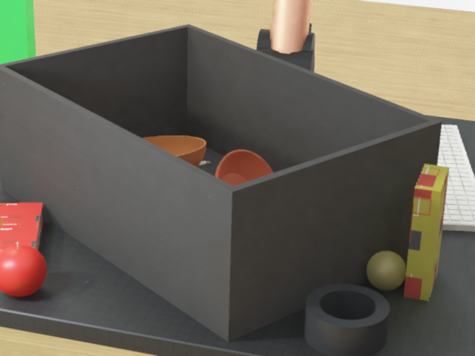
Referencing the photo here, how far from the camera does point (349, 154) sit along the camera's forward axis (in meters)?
1.522

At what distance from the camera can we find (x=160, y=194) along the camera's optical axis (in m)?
1.524

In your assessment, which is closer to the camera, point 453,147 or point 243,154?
point 243,154

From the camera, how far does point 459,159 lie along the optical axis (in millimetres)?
2024

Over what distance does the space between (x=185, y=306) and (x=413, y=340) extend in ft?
1.027

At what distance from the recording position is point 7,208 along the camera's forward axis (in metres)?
1.765

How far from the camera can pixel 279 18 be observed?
79.71 inches

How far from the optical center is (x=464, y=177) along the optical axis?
1951mm

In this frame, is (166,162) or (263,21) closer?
(166,162)

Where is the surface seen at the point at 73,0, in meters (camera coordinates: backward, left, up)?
(-6.073, 0.891, 0.963)

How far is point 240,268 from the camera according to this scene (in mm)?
1455

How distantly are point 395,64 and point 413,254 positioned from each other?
146.86 inches

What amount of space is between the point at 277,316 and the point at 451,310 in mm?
249

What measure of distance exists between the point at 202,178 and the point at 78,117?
0.292 m

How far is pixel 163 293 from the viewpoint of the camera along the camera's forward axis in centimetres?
158.2

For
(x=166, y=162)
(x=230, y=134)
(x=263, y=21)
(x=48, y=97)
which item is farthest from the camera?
(x=263, y=21)

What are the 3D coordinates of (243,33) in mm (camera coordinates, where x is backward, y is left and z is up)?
(-5600, -32, 721)
